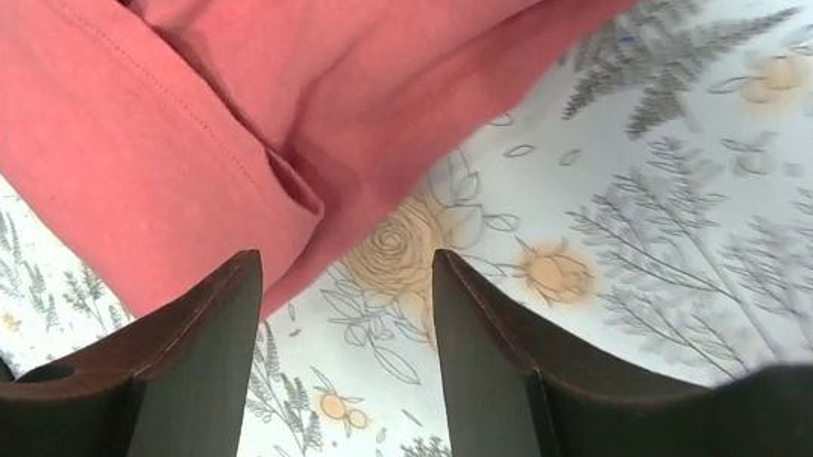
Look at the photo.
TCP to the cloth at (719, 301) along tool axis: 6 millimeters.
L/R offset from the fingertips to the cloth at (719, 301): Right 111 millimeters.
sideways alignment to the fabric at (214, 35): Left 44 millimeters.
forward distance from the gripper tips along the gripper's pointing direction to the fabric at (214, 35): 84 millimeters.
